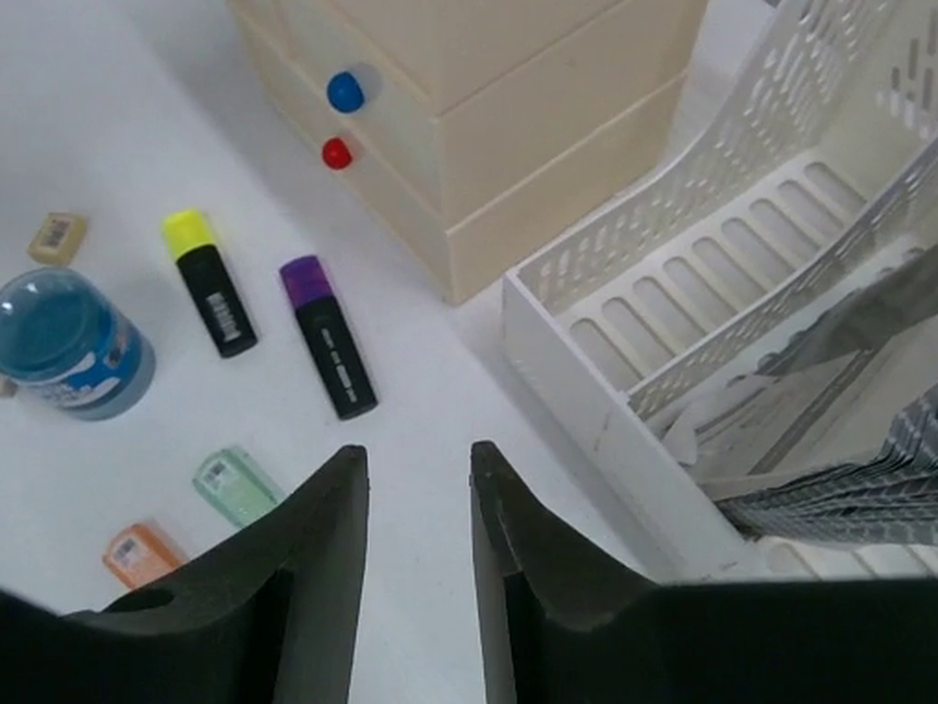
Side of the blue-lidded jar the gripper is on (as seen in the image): right
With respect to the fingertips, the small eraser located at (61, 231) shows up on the left side of the frame.
